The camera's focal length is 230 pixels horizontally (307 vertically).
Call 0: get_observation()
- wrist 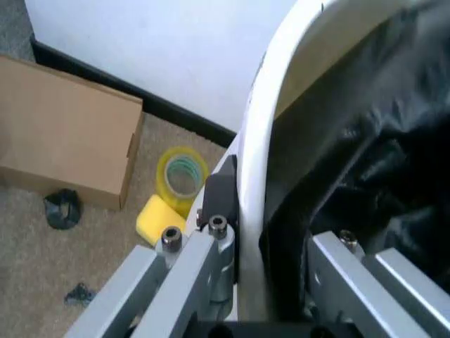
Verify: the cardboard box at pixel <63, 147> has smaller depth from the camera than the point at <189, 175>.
yes
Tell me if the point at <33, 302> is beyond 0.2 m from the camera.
yes
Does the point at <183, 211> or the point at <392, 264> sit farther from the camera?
point at <183, 211>
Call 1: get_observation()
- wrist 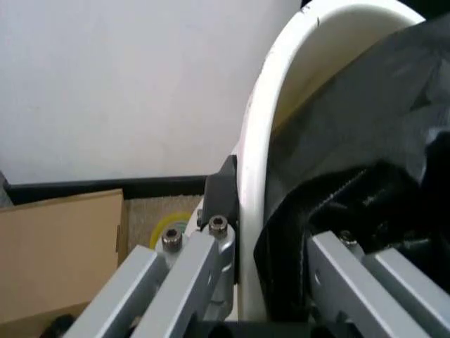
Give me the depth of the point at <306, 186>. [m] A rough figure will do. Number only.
0.09
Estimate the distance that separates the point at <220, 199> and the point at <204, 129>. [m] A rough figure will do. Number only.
0.41
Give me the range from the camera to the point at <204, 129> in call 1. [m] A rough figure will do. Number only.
0.50
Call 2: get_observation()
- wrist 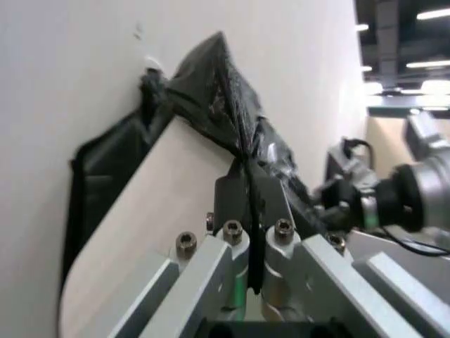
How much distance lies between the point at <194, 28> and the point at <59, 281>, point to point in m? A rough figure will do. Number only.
0.54
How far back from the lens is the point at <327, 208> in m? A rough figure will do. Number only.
0.31
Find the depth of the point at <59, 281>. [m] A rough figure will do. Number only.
0.41
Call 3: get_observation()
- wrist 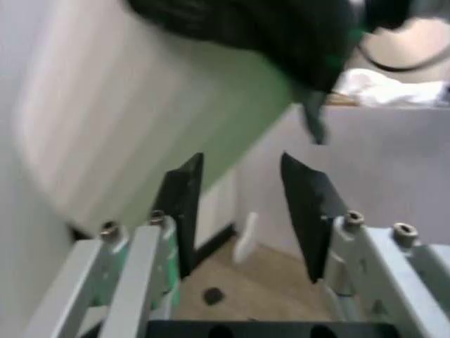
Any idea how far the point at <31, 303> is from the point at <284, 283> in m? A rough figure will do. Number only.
0.64
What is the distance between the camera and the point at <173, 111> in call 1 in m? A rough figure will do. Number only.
0.47
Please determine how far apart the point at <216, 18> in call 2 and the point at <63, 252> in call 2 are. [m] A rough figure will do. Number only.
0.60
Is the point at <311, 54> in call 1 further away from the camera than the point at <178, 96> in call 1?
no
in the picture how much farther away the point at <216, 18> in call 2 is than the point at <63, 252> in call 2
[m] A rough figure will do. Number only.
0.28
